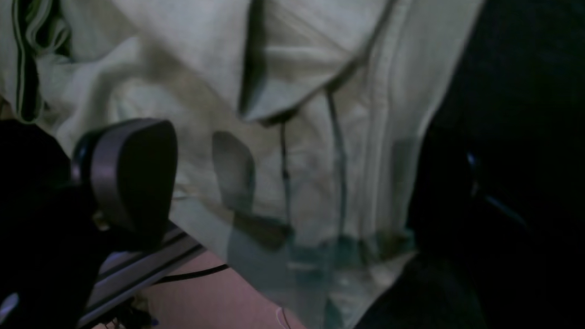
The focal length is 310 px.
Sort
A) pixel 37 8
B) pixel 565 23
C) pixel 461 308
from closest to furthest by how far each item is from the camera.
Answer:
pixel 565 23 < pixel 461 308 < pixel 37 8

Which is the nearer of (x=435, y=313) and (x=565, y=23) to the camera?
(x=565, y=23)

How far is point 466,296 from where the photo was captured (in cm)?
11.6

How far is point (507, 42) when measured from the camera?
0.09m

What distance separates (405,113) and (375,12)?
0.132 ft

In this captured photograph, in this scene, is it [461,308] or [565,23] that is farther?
[461,308]

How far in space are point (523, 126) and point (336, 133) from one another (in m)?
0.06

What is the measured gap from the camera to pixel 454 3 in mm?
95

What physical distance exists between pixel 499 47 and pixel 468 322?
3.91 inches

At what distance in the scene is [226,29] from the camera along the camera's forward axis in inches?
4.61

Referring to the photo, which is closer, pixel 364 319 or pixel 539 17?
pixel 539 17

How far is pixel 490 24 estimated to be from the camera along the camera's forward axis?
0.09 metres

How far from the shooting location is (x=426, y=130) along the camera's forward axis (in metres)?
0.08

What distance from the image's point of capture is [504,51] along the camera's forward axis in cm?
9.2

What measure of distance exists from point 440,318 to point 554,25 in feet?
0.35

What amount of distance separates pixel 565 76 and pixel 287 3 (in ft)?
0.29

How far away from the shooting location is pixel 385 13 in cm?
10.1

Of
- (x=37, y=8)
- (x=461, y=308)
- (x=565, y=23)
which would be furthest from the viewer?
(x=37, y=8)

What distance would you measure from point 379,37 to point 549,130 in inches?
2.29

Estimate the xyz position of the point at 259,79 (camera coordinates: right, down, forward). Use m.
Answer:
(-0.011, -0.028, 0.099)

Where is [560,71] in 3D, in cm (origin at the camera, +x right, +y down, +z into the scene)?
(7.5, -2.6, 8.7)

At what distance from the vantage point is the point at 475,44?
95 millimetres

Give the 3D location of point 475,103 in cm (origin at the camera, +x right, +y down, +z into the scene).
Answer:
(5.8, -2.0, 9.9)
